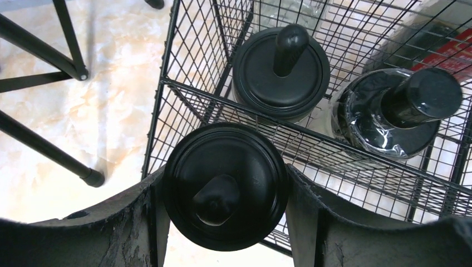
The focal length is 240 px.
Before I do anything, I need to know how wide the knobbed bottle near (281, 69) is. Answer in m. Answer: 0.061 meters.
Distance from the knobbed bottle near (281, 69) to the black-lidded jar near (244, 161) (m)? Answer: 0.059 meters.
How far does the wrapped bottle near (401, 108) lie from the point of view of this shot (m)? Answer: 0.118 meters.
